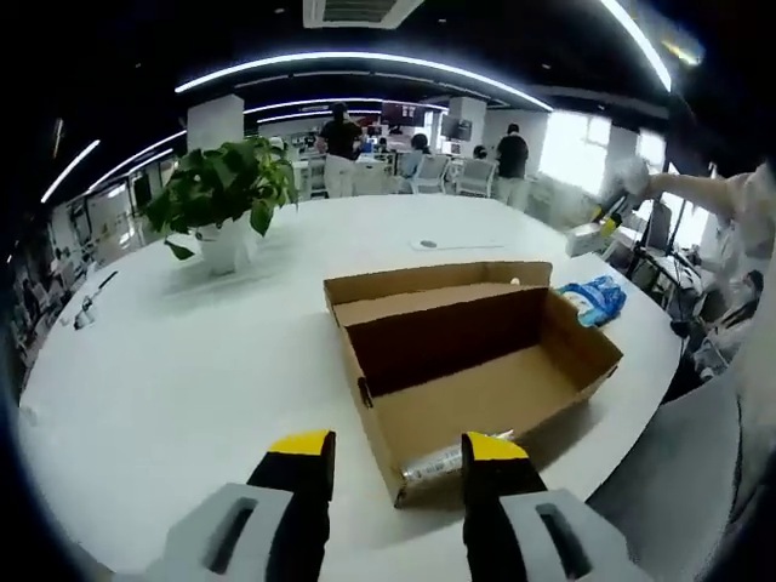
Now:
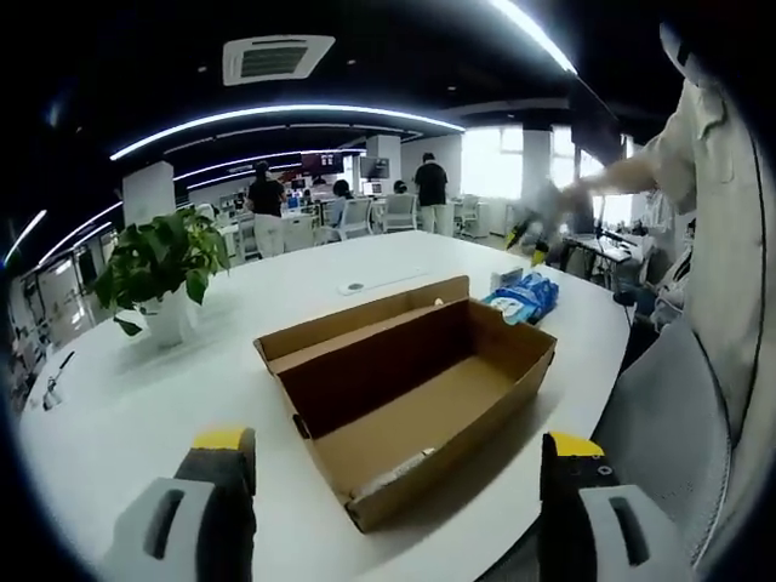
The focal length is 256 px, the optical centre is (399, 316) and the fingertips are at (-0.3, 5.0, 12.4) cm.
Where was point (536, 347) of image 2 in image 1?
[603, 358]
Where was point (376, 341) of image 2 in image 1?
[449, 311]
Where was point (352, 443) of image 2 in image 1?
[407, 412]
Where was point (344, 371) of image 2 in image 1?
[416, 335]
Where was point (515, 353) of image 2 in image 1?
[581, 357]
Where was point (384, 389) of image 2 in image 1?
[446, 361]
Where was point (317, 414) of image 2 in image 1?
[377, 374]
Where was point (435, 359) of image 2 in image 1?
[501, 341]
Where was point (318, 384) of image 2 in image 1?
[384, 345]
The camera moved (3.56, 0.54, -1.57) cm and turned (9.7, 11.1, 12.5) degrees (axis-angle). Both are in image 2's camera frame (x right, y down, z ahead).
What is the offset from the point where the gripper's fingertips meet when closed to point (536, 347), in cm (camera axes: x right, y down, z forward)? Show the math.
Match in image 1: (603, 358)
Lens distortion: too large to triangulate
Estimated depth ≈ 30.2 cm
Right of the camera ≈ 18.0 cm
Down from the camera ≈ 4.1 cm
Offset = (right, down, depth) - fingertips = (18.0, 4.1, 30.2) - (-0.3, 5.0, 12.4) = (18.3, -0.9, 17.8) cm
Between the fingers? no
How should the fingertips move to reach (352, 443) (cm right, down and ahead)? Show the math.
Match in image 1: (407, 412)
Lens distortion: too large to triangulate
Estimated depth ≈ 25.8 cm
Right of the camera ≈ -5.3 cm
Down from the camera ≈ 14.2 cm
Offset = (right, down, depth) - fingertips = (-5.3, 14.2, 25.8) - (-0.3, 5.0, 12.4) = (-5.0, 9.2, 13.4) cm
Between the fingers? no
